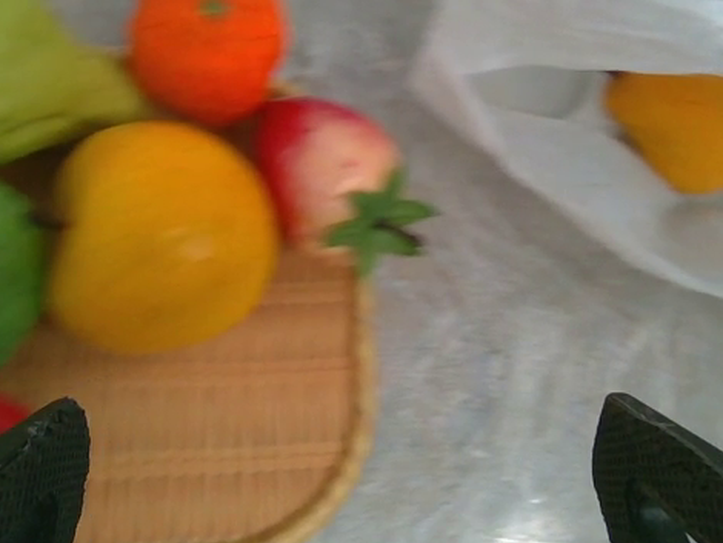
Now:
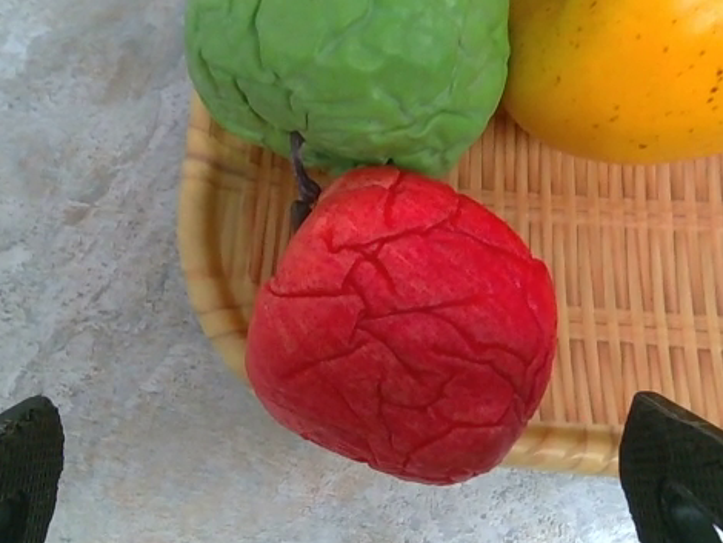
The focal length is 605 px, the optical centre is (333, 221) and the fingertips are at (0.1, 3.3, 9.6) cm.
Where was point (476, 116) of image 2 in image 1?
[4, 334]
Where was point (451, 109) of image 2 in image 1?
out of view
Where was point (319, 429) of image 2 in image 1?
out of view
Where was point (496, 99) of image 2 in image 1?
[27, 317]
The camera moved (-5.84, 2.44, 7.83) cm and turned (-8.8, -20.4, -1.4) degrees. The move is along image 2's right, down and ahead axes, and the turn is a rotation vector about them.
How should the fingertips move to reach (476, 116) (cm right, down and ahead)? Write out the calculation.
Match in image 1: (4, 334)
Lens distortion: small
Corrected for the turn = (4, 334) rotated by (8.8, 20.4, 1.4) degrees = (248, 227)
Shift in x = 248 - 476 = -228 px
Pixels from centre = 248 - 333 = -85 px
Depth = (focal length * move right - pixels from centre * move ahead) / shift = (605 * (-5.84) - (-85) * 7.83) / (-228) = (-3533.2 - (-665.55)) / (-228) = -2867.65 / (-228) = 12.6 cm
Right of the camera = (x - centre x) * depth / focal length = (476 - 333) * 12.6 / 605 = 3.0 cm
Down from the camera = (y - centre y) * depth / focal length = (116 - 221) * 12.6 / 605 = -2.2 cm
From the fingertips = (right, down, depth) - fingertips = (3.0, -2.2, 12.6) - (0.1, 3.3, 9.6) = (2.9, -5.5, 3.0) cm
Between the fingers? no
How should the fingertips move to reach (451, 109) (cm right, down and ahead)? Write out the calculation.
Match in image 1: out of view, so can't triangulate
Estimated depth ~ 11.6 cm
Right of the camera = (x - centre x) * depth / focal length = (451 - 333) * 11.6 / 605 = 2.3 cm
Down from the camera = (y - centre y) * depth / focal length = (109 - 221) * 11.6 / 605 = -2.1 cm
From the fingertips = (right, down, depth) - fingertips = (2.3, -2.1, 11.6) - (0.1, 3.3, 9.6) = (2.2, -5.4, 2.0) cm
Between the fingers? no
